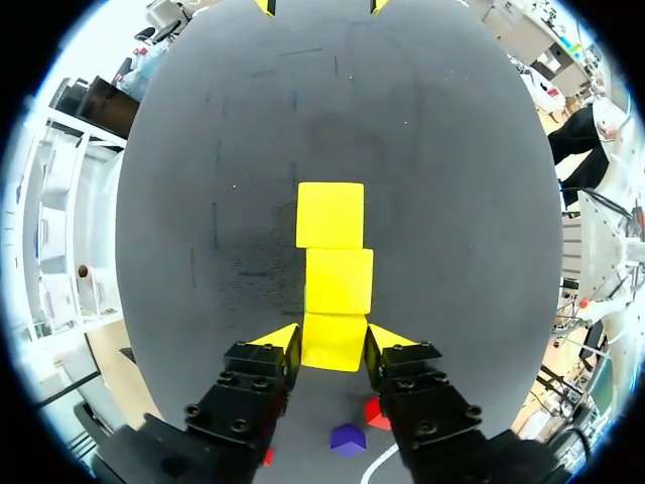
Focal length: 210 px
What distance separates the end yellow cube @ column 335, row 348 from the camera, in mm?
From the lens, the end yellow cube @ column 335, row 348 is about 95 mm away.
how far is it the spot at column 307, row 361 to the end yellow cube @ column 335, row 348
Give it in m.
Measured in 3D, the distance from the spot at column 307, row 361 to the end yellow cube @ column 335, row 348 is 0.016 m.
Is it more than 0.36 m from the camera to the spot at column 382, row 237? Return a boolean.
False
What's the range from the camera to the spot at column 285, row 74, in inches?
The distance from the camera to the spot at column 285, row 74 is 7.2 in.
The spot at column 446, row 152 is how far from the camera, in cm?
The spot at column 446, row 152 appears at a camera distance of 18.0 cm.
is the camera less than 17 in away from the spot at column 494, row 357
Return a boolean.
True
